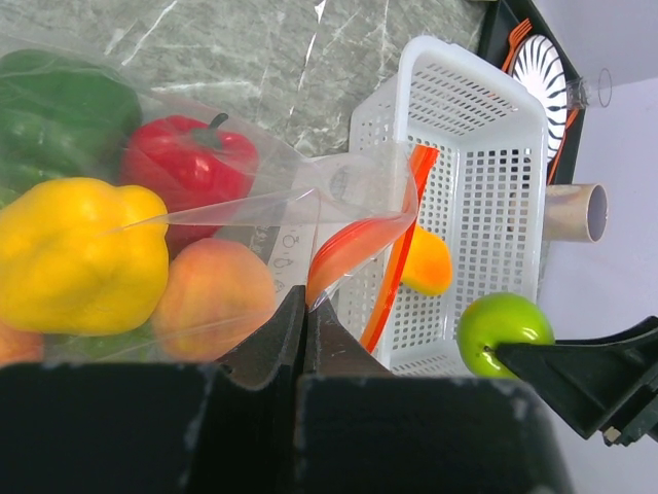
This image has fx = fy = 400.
Out of the surface at x=424, y=121 and the surface at x=174, y=168, which is closer in? Use a full sentence.
Of the surface at x=174, y=168 and the surface at x=424, y=121, the one nearer the lens is the surface at x=174, y=168.
How much depth separates the surface at x=525, y=328 from the surface at x=324, y=36? [inches] Use a full sentence.
The distance from the camera to the surface at x=324, y=36 exceeds that to the surface at x=525, y=328 by 3 in.
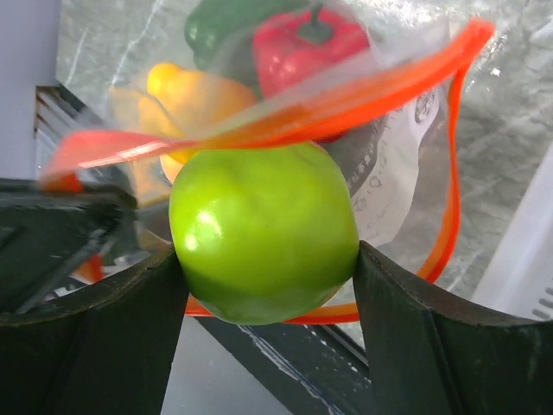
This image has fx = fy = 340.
Out of the surface at x=479, y=259 and the surface at x=92, y=107, which is closer in? Use a full sentence.
Of the surface at x=92, y=107 and the surface at x=479, y=259, the one nearer the lens is the surface at x=479, y=259.
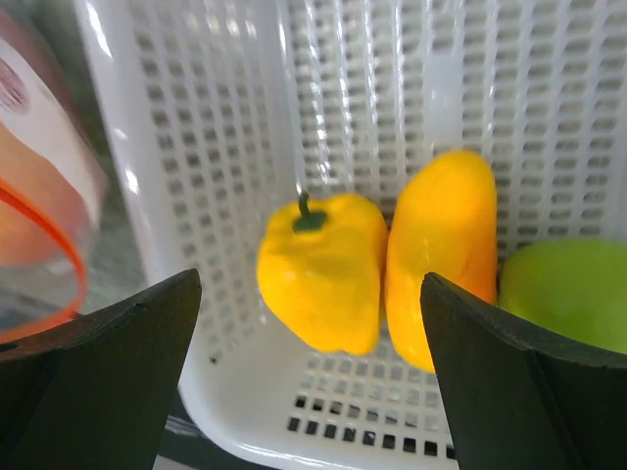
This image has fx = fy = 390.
Out of the surface at x=505, y=267 and the surface at x=172, y=386, which is closer in? Use a full sentence.
Of the surface at x=172, y=386 and the surface at x=505, y=267, the one nearer the lens is the surface at x=172, y=386.
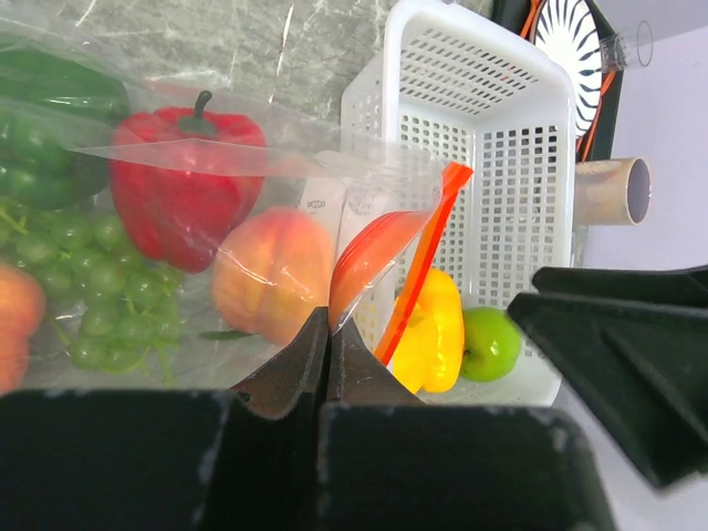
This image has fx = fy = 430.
Out of the surface at x=79, y=324 and the surface at x=683, y=52, which is closer in? Use a full sentence.
Of the surface at x=683, y=52 and the surface at x=79, y=324, the one nearer the lens is the surface at x=79, y=324.
